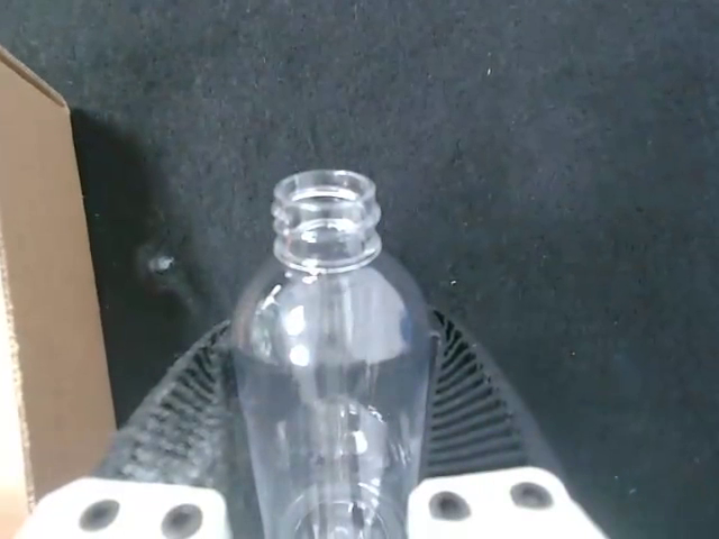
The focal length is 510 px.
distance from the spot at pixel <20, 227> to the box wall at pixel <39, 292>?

19 millimetres

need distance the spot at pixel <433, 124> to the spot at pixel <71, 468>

Roughly 159 millimetres.

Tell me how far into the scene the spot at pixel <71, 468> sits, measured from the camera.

Its depth is about 143 millimetres.

